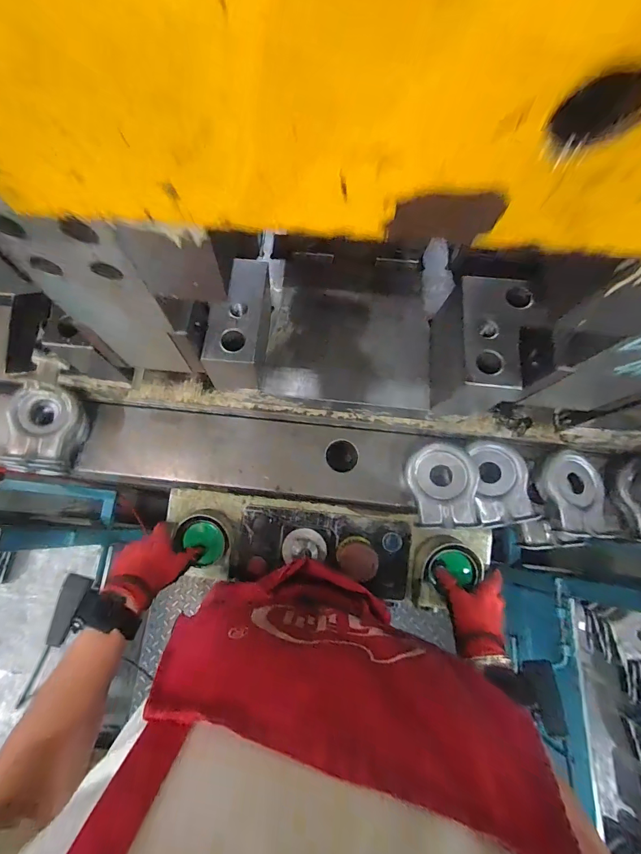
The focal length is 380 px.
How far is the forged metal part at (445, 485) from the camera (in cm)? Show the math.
Edge pixels: (441, 442), (441, 526)
Actual size ≈ 12.5 cm
Apparent size = 526 - 442 = 84 px
Depth = focal length · actual size / apparent size = 380 · 12.5 / 84 = 56.5 cm
